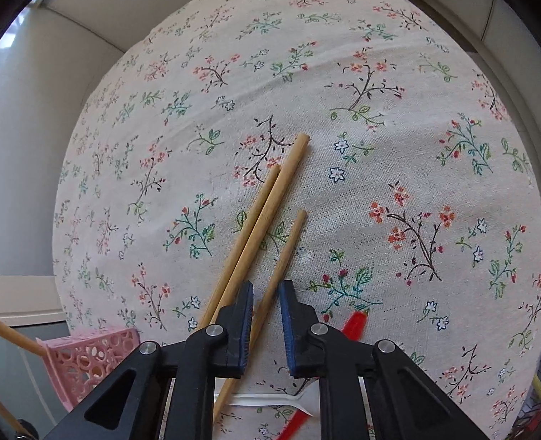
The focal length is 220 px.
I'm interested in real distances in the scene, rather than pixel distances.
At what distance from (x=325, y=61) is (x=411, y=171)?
0.349 feet

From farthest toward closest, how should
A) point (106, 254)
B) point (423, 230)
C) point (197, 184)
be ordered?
point (106, 254) > point (197, 184) > point (423, 230)

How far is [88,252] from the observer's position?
0.679 ft

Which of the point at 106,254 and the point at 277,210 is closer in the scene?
the point at 277,210

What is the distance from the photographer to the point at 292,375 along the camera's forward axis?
0.064 meters

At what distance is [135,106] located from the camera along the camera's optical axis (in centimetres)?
20.9

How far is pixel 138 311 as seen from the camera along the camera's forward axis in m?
0.164

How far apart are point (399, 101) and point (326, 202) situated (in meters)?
0.089

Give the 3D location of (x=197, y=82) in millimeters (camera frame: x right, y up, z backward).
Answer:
(-70, 136, -176)

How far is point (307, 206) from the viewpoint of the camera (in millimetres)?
126

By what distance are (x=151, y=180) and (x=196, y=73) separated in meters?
0.119

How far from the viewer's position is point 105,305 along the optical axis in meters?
0.185

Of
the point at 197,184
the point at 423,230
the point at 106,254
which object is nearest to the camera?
the point at 423,230

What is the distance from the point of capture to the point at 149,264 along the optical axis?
0.536ft

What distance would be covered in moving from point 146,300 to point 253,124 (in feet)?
0.558

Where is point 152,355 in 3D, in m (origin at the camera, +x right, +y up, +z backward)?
(-0.042, -0.048, -0.059)

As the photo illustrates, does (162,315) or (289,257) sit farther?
(162,315)

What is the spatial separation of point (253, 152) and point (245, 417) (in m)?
0.205

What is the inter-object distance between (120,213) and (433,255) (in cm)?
26.5

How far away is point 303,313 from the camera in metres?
0.090

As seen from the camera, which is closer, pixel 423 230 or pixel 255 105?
pixel 423 230

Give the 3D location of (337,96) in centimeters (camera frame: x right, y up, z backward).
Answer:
(4.6, 8.5, -12.9)

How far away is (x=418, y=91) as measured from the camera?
0.108 meters
